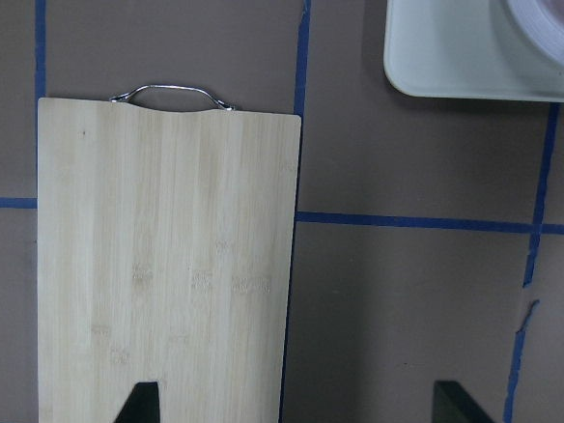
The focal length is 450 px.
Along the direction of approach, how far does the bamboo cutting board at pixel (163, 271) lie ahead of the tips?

27.1 cm.

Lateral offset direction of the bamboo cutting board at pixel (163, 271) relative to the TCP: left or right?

Left.

